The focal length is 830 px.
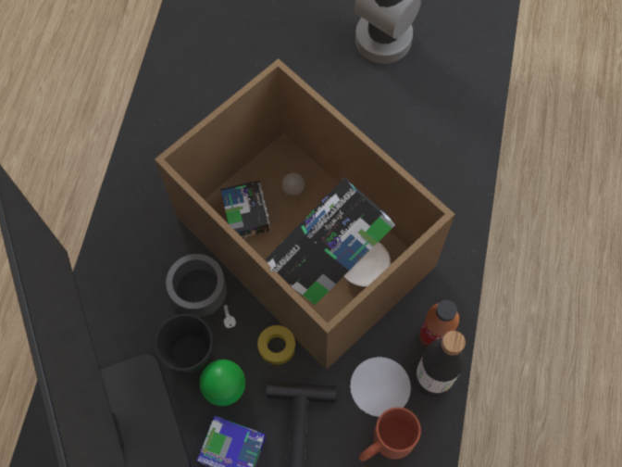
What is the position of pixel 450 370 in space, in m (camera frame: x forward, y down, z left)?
(1.205, 0.196, -0.199)

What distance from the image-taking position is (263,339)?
1368mm

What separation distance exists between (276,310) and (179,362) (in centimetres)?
18.5

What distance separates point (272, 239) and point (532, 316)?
891 millimetres

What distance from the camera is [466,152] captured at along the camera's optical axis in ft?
4.98

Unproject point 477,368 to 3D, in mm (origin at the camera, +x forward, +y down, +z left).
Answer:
(2025, 324, -399)

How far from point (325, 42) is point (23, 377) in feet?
3.64

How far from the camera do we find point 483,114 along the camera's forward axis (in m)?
1.55

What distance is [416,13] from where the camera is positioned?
1525mm

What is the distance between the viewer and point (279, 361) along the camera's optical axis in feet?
4.45

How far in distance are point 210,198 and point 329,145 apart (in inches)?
9.57

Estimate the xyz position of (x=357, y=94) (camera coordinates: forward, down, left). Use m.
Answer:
(1.567, -0.259, -0.087)

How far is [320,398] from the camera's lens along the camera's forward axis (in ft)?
4.36

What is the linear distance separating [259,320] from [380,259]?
230 millimetres

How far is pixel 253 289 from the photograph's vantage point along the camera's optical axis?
4.534ft

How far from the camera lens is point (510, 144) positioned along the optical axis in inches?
88.86

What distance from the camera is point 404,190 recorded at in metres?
1.29

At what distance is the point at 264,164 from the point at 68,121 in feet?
3.29
